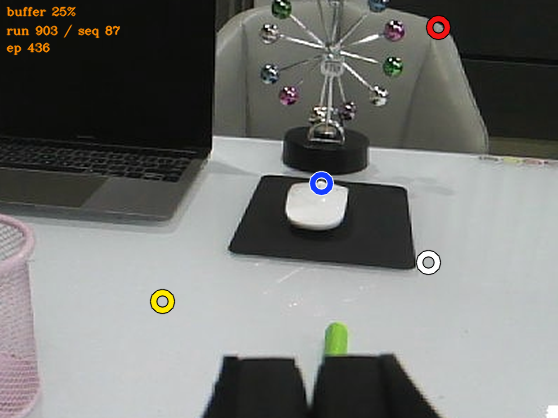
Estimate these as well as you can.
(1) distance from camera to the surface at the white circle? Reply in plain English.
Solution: I'd estimate 59.4 cm.
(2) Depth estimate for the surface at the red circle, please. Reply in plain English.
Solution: 104.8 cm, roughly.
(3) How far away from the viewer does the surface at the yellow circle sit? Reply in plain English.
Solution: Its depth is about 51.4 cm.
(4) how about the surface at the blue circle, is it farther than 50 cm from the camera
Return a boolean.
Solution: true
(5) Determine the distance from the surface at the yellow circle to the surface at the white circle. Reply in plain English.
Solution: roughly 23.3 cm
